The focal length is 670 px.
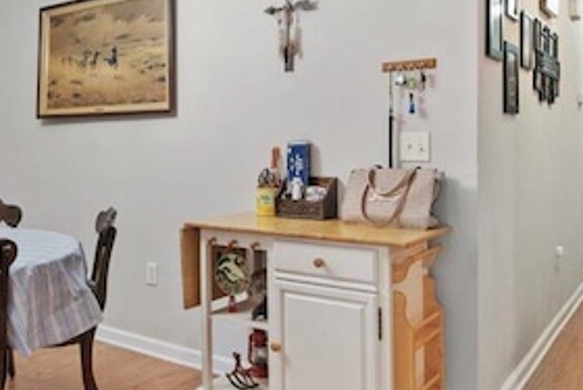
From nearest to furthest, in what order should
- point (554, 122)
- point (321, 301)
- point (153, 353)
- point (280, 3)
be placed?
1. point (321, 301)
2. point (280, 3)
3. point (153, 353)
4. point (554, 122)

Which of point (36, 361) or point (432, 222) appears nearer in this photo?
point (432, 222)

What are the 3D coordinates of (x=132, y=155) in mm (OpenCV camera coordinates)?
(-921, -229, 3727)

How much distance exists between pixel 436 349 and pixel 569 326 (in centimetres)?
220

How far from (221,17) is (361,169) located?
1.11 m

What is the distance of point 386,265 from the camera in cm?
240

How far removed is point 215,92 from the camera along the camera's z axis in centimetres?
339

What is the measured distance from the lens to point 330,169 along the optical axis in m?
3.06

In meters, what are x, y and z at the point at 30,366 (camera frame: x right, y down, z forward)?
(-1.40, 0.91, 3.46)

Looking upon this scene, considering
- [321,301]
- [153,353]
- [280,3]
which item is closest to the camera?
[321,301]

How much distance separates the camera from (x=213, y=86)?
3.39 metres

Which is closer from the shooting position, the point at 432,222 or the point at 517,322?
the point at 432,222

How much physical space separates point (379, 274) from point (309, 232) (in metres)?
0.30

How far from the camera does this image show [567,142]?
4.82 metres

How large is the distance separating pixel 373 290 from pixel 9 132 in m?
2.98

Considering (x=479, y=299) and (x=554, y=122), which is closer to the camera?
(x=479, y=299)

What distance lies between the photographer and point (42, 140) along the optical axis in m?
4.12

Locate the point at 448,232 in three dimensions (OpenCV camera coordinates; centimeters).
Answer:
(60, 14, 278)

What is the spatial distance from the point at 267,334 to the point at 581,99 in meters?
3.83

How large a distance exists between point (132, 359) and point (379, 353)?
67.1 inches

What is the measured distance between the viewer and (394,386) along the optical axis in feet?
8.03

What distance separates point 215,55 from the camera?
337cm

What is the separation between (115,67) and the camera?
372 centimetres
